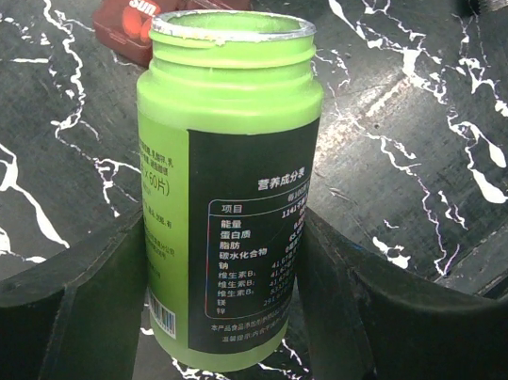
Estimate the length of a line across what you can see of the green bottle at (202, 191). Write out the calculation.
True span ~ 4.3 cm
Edge pixels: (142, 191), (306, 191)
Span in pixels = 306 - 142 = 164 px
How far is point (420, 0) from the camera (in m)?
0.210
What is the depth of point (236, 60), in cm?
8.5
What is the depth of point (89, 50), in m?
0.209
